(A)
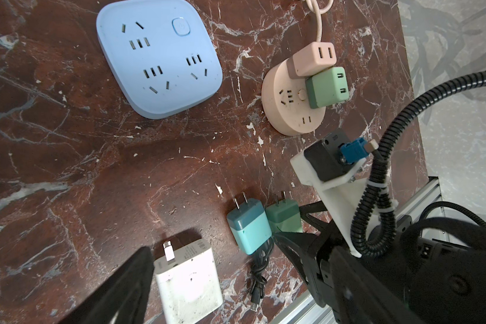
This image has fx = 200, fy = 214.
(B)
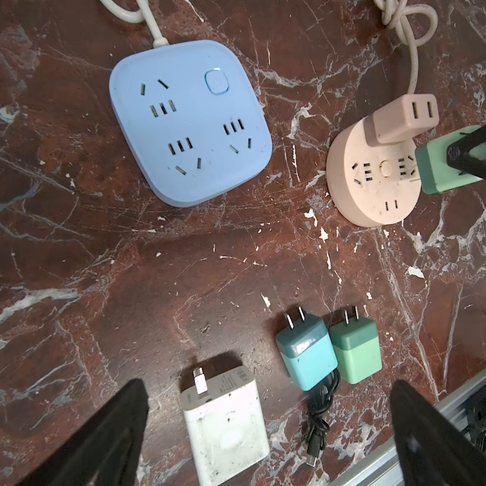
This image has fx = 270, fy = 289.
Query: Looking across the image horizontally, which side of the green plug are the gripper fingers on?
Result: left
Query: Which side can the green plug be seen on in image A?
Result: right
